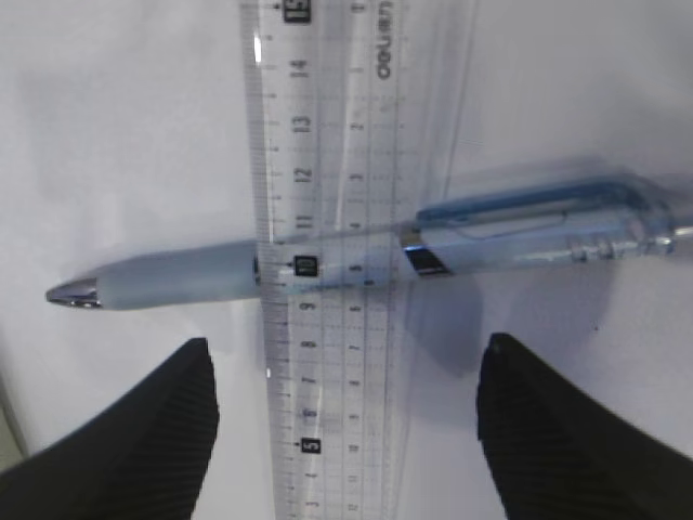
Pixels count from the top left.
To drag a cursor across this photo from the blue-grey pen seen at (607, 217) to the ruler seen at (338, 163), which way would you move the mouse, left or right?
left
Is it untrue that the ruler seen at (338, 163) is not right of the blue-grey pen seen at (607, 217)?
no
